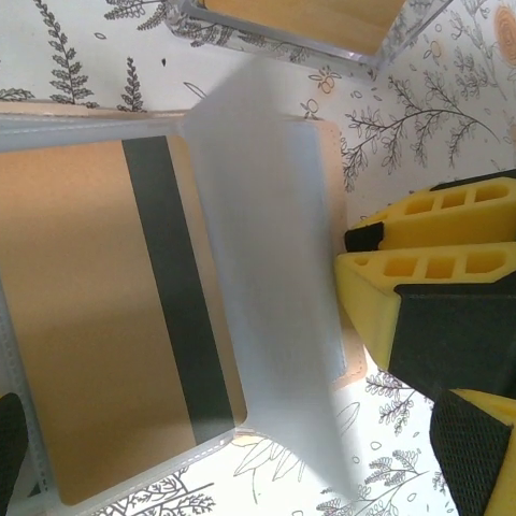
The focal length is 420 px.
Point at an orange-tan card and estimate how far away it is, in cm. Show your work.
Position in the image: (56, 324)
Endpoints: (77, 146), (151, 467)
Size in pixels = sqrt((151 - 77)**2 + (467 - 146)**2) = 329 px
Actual size ~ 8.6 cm
Distance = focal length * actual size / size in pixels = 420 * 8.6 / 329 = 11.0 cm
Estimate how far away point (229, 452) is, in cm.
13.7
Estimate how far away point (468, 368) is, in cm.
12.2
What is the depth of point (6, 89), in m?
0.108
